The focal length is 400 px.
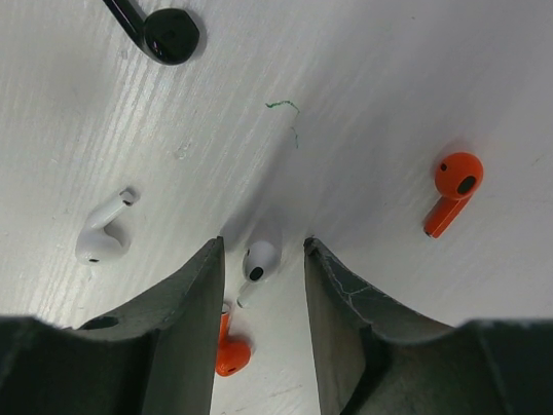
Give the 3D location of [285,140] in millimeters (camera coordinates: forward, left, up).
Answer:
(134, -3, 23)

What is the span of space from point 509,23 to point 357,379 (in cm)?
11.0

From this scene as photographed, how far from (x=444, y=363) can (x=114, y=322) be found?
57 mm

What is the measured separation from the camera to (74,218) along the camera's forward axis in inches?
5.98

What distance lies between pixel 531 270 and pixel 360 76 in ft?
0.324

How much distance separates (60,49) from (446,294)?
0.163m

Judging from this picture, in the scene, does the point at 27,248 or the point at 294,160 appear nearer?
the point at 294,160

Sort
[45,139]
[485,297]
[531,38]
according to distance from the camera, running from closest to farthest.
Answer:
[531,38] < [45,139] < [485,297]

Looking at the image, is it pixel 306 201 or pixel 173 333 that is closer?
pixel 173 333

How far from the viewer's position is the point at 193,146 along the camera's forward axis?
13.7cm

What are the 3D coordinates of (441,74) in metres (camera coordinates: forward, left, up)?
(0.122, -0.050, 0.041)

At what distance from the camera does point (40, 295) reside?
16.9 cm

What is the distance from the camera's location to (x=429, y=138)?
0.131 m

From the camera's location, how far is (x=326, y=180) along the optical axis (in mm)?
140

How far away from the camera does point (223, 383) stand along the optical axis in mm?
187

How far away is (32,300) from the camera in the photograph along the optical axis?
0.561 feet

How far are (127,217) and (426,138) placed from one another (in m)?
0.110

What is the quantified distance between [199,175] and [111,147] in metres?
0.032

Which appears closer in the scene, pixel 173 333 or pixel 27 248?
pixel 173 333

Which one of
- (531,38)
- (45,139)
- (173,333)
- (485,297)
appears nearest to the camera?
(173,333)

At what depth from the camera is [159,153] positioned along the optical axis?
0.138m

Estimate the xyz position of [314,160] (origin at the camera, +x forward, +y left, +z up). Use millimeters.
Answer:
(137, -13, 16)

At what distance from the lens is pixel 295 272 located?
15.7 centimetres
